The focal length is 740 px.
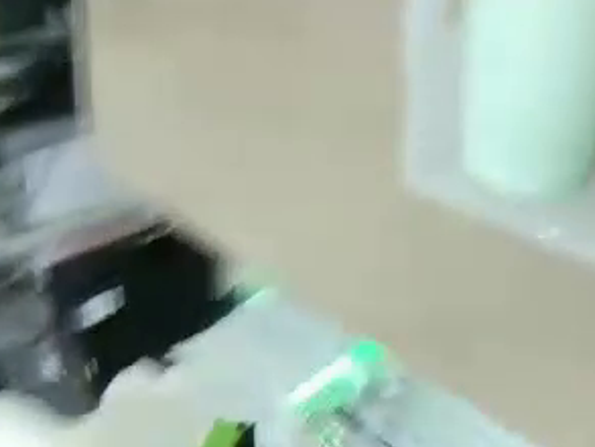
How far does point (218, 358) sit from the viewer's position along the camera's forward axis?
0.716 meters

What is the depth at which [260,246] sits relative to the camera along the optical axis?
0.606 m

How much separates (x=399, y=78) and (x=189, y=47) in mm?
219

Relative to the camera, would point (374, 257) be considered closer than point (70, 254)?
Yes

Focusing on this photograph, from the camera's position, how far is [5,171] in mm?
2294

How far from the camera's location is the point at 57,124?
2116 mm

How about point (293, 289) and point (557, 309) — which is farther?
point (293, 289)

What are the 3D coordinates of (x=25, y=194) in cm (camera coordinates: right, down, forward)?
(-91.4, -9.6, 235.1)

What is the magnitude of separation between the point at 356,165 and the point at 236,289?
1.962m

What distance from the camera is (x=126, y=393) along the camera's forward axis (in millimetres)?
662

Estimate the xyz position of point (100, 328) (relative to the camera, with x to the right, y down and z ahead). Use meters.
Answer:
(-0.594, 0.308, 2.136)

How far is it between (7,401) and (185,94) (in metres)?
0.347

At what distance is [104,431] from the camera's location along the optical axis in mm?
604

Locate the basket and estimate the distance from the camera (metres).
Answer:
(445, 23), 0.334 metres

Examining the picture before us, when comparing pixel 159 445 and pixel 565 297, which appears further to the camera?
pixel 159 445

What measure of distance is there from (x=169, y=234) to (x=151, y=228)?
0.114m

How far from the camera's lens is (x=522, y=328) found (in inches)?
16.96

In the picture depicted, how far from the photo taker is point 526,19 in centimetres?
28.5
